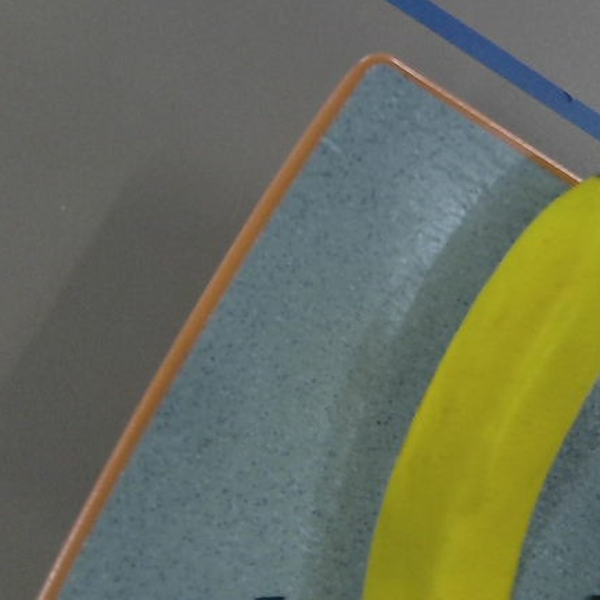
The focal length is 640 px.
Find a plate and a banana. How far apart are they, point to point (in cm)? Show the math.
Plate: at (239, 489), depth: about 17.8 cm
Banana: at (543, 329), depth: about 16.8 cm
Offset across the image: about 9.4 cm
Depth offset = 17.8 - 16.8 = 1.0 cm
Straight-line distance = sqrt(offset across the image^2 + depth offset^2) = sqrt(9.4^2 + 1.0^2) = 9.5 cm
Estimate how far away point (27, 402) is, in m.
0.21
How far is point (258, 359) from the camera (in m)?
0.18
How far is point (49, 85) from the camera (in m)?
0.21
